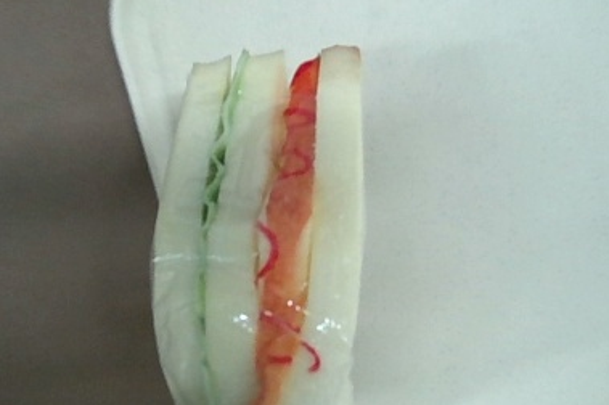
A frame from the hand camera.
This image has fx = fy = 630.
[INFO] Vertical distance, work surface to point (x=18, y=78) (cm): 0.0
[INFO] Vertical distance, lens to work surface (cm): 24.7
